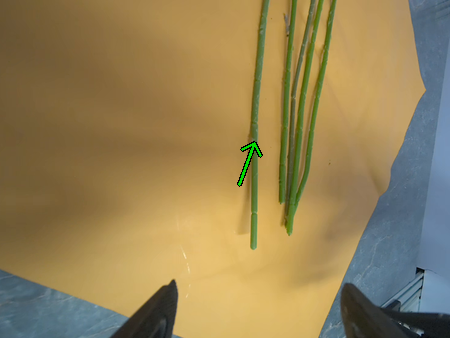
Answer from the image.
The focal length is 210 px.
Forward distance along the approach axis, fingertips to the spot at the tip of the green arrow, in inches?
4.6 in

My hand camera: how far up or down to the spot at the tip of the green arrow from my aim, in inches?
up by 1.3 in

